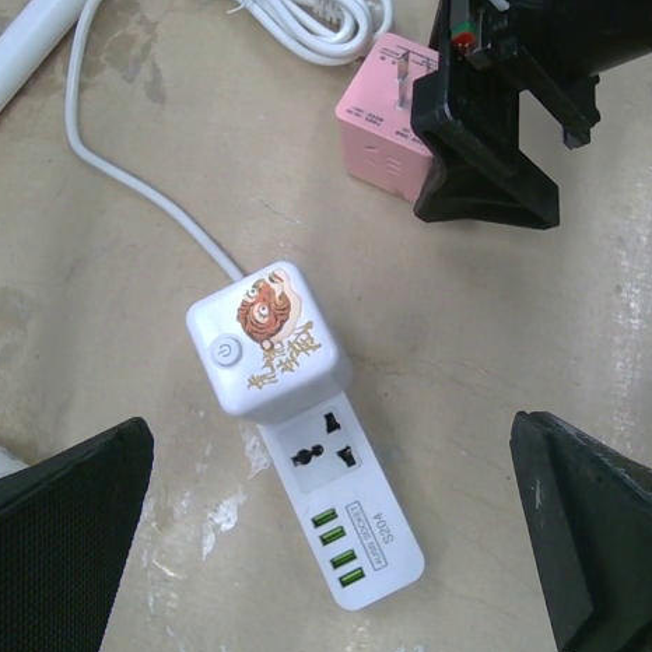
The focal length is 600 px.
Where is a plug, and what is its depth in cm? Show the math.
Location: (375, 135)
Edges: (364, 181), (421, 45)
Span in the image = √((421 − 364)² + (181 − 45)²) = 147 px
Physical span ≈ 8.0 cm
Depth = focal length × physical span ÷ span in the image = 600 × 8.0 ÷ 147 = 32.7 cm
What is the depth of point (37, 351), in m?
0.36
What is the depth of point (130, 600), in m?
0.33
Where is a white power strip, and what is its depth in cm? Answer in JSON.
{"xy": [332, 505], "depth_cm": 30.1}
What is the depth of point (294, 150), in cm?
37.8
